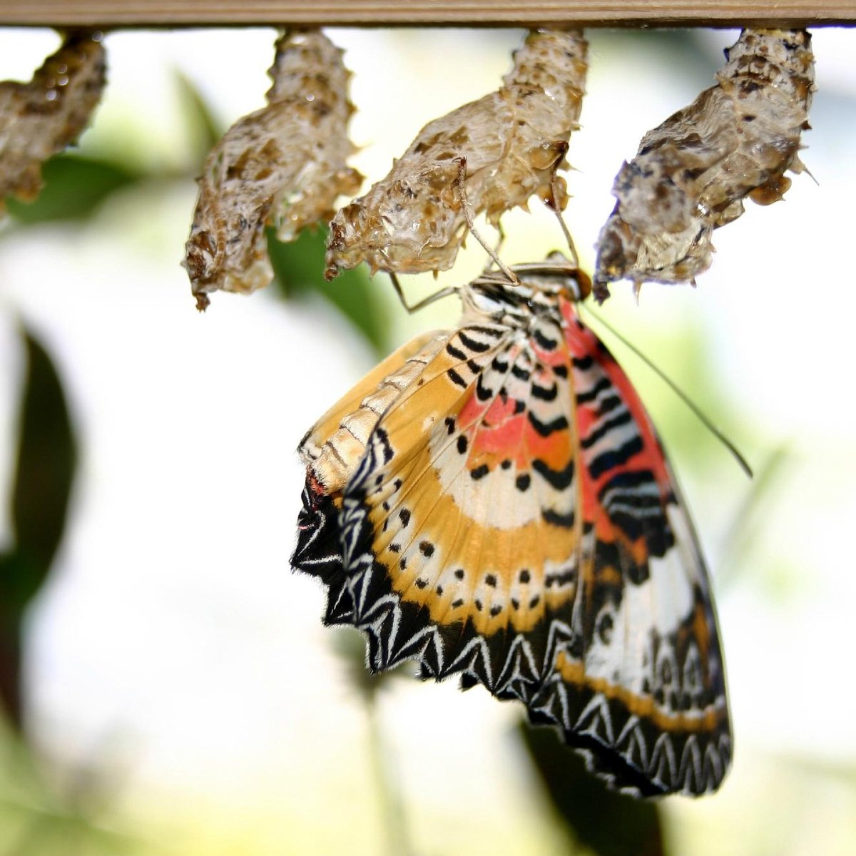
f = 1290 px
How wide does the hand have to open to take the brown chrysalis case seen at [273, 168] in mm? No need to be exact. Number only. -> 11
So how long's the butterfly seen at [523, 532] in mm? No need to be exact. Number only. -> 47
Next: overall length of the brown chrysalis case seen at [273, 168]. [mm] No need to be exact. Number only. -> 25
